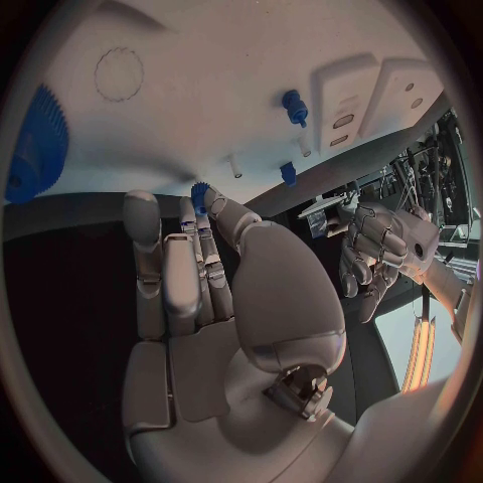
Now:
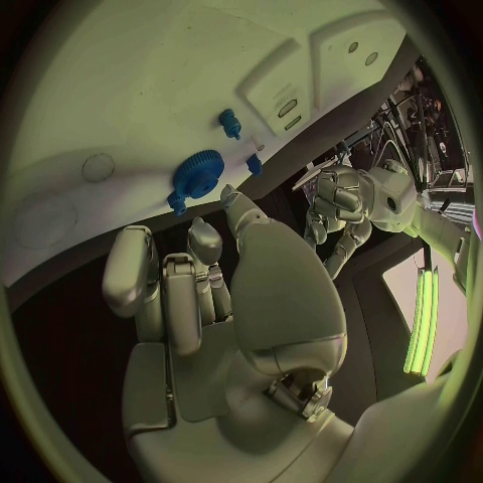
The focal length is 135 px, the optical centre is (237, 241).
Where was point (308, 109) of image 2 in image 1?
[356, 131]
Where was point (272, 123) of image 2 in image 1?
[325, 131]
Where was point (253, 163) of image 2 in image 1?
[287, 171]
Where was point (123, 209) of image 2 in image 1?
[131, 168]
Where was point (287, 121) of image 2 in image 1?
[336, 135]
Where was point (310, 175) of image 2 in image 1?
[317, 207]
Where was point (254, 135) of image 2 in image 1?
[301, 138]
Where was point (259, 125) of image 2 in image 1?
[310, 129]
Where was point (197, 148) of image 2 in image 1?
[247, 122]
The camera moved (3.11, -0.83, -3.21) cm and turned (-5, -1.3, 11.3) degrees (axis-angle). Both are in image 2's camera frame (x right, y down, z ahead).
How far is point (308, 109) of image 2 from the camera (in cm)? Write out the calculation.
Same point in image 1: (356, 131)
Lens distortion: too large to triangulate
Depth by eye ≈ 12.2 cm
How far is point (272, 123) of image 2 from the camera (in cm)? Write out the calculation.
Same point in image 1: (325, 131)
Lens distortion: too large to triangulate
Depth by eye ≈ 12.2 cm
